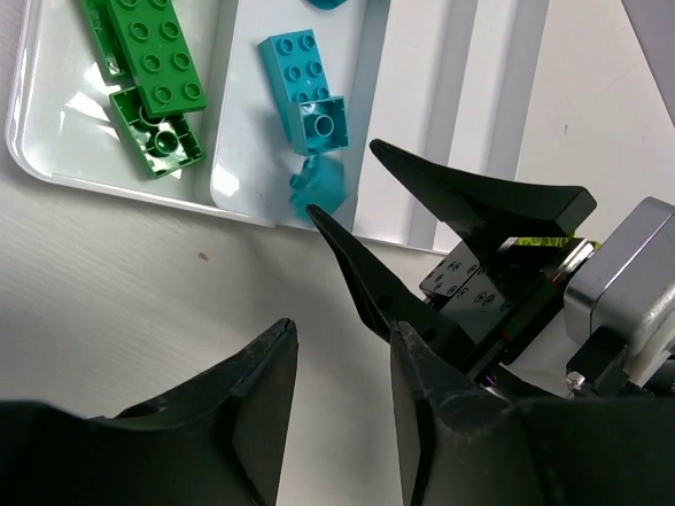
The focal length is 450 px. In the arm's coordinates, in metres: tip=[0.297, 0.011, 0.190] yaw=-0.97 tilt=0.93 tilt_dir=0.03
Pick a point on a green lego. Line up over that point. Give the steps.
Green lego: pixel (146, 25)
Going straight down, the gripper lands at: (190, 273)
Error right in the picture ~ -0.026 m
Error up in the picture ~ 0.134 m
Picture right, in the arm's axes = (cos(yaw), sin(yaw)) = (cos(-0.97), sin(-0.97)) = (0.565, -0.825)
Picture up, in the arm's axes = (-sin(yaw), cos(yaw)) = (0.825, 0.565)
Move = error right * picture right + error up * picture up = -0.026 * (0.565, -0.825) + 0.134 * (0.825, 0.565) = (0.096, 0.097) m
New position = tip + move = (0.297, 0.011) + (0.096, 0.097) = (0.393, 0.108) m
Length of the move = sqrt(0.096**2 + 0.097**2) = 0.136 m
Lined up before moving (within 0.02 m)? 0.136 >= 0.02, so no
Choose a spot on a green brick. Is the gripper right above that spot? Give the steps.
Green brick: pixel (113, 65)
Going straight down, the gripper lands at: (190, 273)
Error right in the picture ~ -0.040 m
Error up in the picture ~ 0.116 m
Picture right, in the arm's axes = (cos(yaw), sin(yaw)) = (cos(-0.97), sin(-0.97)) = (0.565, -0.825)
Picture up, in the arm's axes = (-sin(yaw), cos(yaw)) = (0.825, 0.565)
Move = error right * picture right + error up * picture up = -0.040 * (0.565, -0.825) + 0.116 * (0.825, 0.565) = (0.073, 0.099) m
New position = tip + move = (0.297, 0.011) + (0.073, 0.099) = (0.370, 0.110) m
Length of the move = sqrt(0.073**2 + 0.099**2) = 0.123 m
Lined up (within 0.02 m)? 0.123 >= 0.02, so no
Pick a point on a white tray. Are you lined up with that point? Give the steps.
White tray: pixel (432, 75)
Going straight down, the gripper lands at: (190, 273)
Error right in the picture ~ 0.197 m
Error up in the picture ~ 0.152 m
Picture right, in the arm's axes = (cos(yaw), sin(yaw)) = (cos(-0.97), sin(-0.97)) = (0.565, -0.825)
Picture up, in the arm's axes = (-sin(yaw), cos(yaw)) = (0.825, 0.565)
Move = error right * picture right + error up * picture up = 0.197 * (0.565, -0.825) + 0.152 * (0.825, 0.565) = (0.237, -0.077) m
New position = tip + move = (0.297, 0.011) + (0.237, -0.077) = (0.534, -0.066) m
Length of the move = sqrt(0.237**2 + (-0.077)**2) = 0.249 m
Lined up (within 0.02 m)? 0.249 >= 0.02, so no
